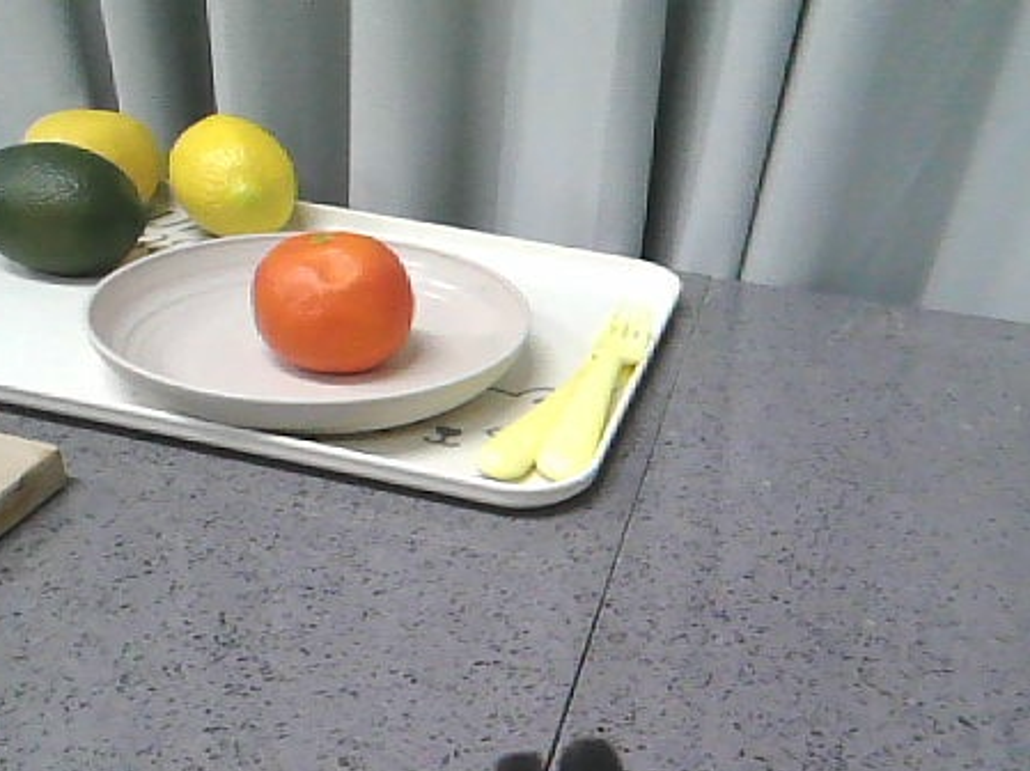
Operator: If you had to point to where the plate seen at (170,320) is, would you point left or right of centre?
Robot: left
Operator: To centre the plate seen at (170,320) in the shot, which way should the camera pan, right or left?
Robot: left
